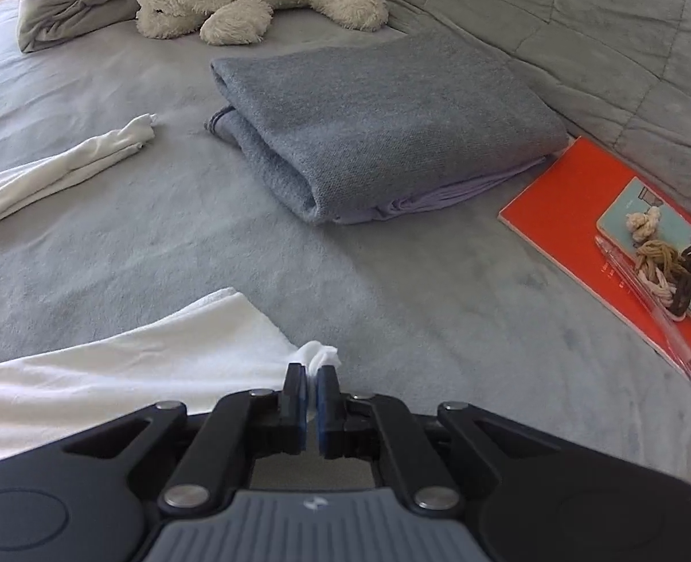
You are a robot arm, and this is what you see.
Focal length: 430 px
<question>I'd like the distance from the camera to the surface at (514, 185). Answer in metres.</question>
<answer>0.301 metres.</answer>
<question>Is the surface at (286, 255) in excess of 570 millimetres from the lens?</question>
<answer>No.</answer>
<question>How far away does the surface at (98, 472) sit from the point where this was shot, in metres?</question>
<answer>0.059 metres.</answer>
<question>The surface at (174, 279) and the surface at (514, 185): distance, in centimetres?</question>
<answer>24.7 centimetres.</answer>
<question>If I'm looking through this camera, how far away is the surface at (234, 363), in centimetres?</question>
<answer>17.3 centimetres.</answer>
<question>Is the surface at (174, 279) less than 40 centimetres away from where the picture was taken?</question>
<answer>Yes.</answer>
